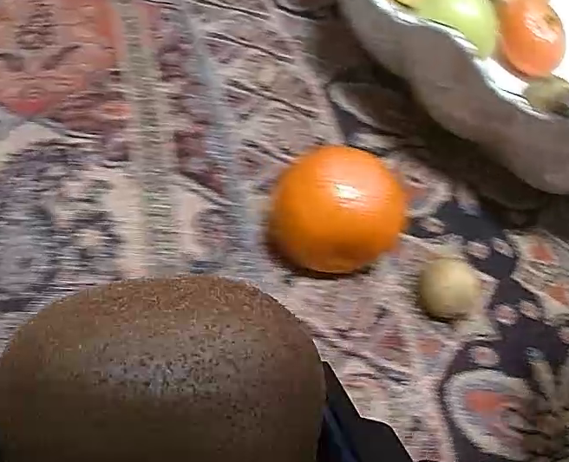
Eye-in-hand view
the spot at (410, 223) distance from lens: 0.218 m
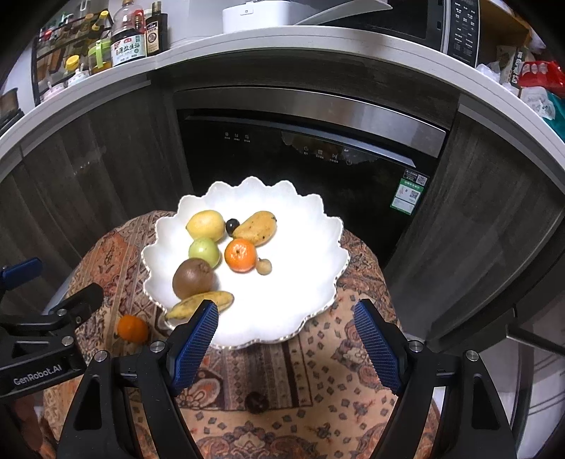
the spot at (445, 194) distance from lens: 0.299 m
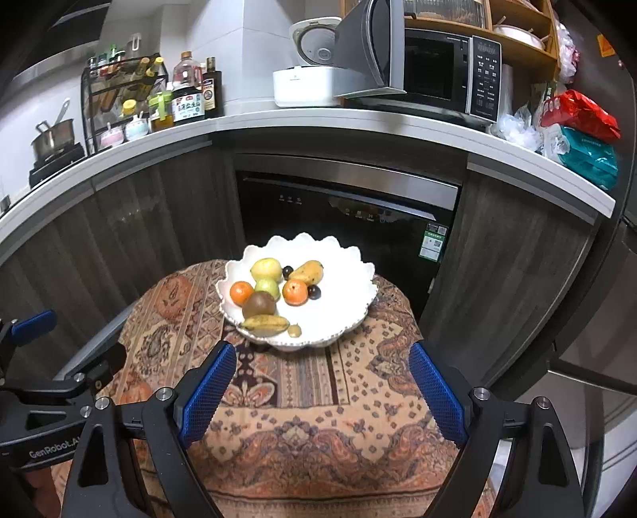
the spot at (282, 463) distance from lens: 0.243 m
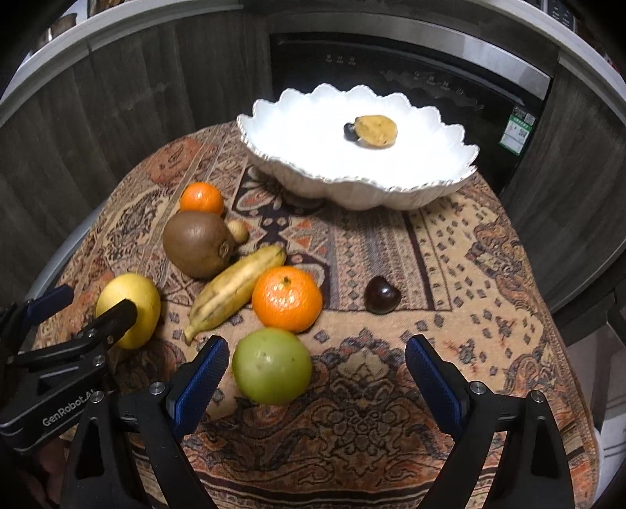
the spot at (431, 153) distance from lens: 0.273 m
